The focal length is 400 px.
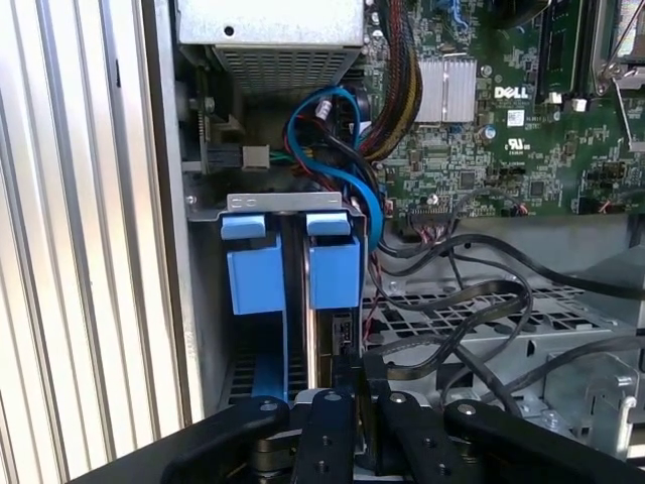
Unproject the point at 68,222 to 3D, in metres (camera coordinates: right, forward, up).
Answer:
(-0.193, 0.297, 0.018)

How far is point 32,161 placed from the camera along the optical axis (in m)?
0.285

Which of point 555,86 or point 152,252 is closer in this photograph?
point 555,86

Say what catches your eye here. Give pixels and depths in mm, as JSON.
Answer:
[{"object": "disk", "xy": [320, 334], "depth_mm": 172}, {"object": "green motherboard", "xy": [524, 121], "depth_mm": 293}]

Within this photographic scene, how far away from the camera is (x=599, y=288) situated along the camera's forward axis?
26.4 cm

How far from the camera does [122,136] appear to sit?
0.949 feet

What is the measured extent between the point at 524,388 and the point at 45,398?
366 millimetres

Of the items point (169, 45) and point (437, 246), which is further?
point (437, 246)

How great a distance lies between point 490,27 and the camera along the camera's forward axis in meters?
0.275

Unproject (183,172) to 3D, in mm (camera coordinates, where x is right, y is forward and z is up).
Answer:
(-50, 144, 27)

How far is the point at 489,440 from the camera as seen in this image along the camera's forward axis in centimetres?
9.2

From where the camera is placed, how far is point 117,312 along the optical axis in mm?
317

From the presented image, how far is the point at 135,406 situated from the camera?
33.6 cm

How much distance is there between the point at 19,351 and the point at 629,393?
40.8cm

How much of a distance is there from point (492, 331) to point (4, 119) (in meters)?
0.360

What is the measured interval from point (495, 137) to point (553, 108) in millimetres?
49

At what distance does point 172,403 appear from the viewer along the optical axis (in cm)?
34.0

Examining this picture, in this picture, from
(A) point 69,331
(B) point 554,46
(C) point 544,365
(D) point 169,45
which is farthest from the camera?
(A) point 69,331
